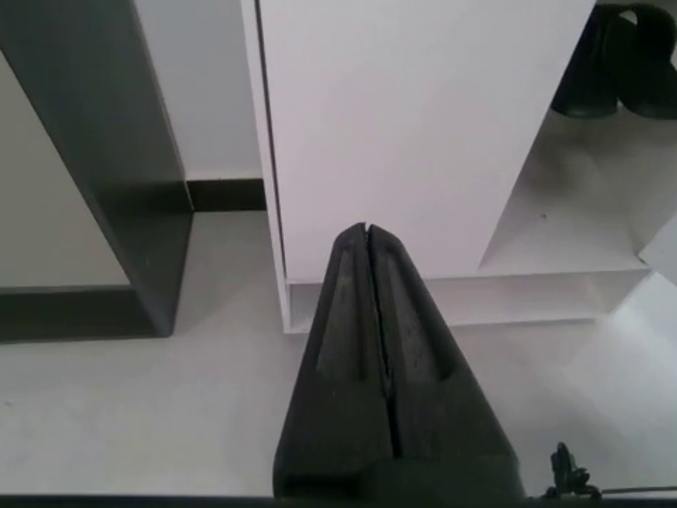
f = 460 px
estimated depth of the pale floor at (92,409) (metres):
0.60
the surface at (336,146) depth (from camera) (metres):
0.42
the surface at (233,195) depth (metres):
0.81
